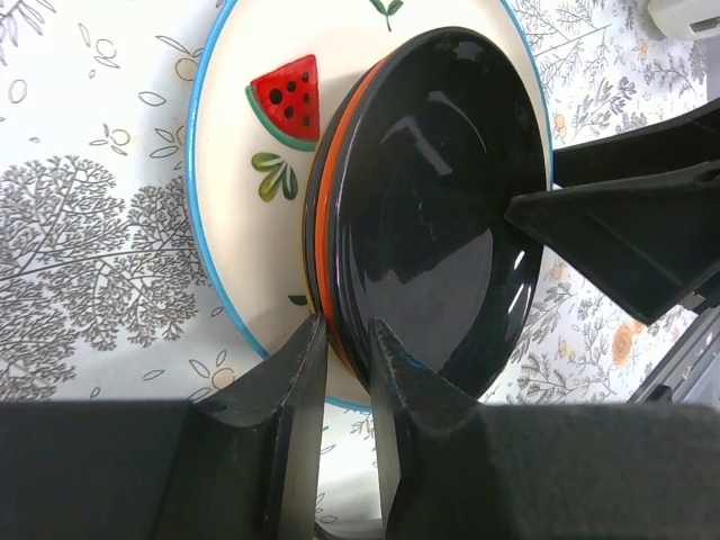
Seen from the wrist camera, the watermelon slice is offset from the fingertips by 23 mm to the left.
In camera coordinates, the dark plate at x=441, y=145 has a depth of 178 mm.
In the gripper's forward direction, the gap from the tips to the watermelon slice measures 69 mm.
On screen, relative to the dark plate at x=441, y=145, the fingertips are lower.
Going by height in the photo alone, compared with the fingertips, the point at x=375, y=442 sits lower.
